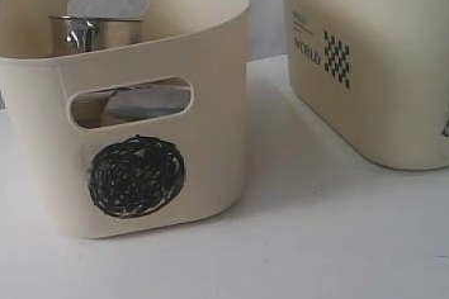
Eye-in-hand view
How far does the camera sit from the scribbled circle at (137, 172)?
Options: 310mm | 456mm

456mm

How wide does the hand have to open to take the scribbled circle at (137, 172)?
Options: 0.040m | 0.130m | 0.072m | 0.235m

0.072m

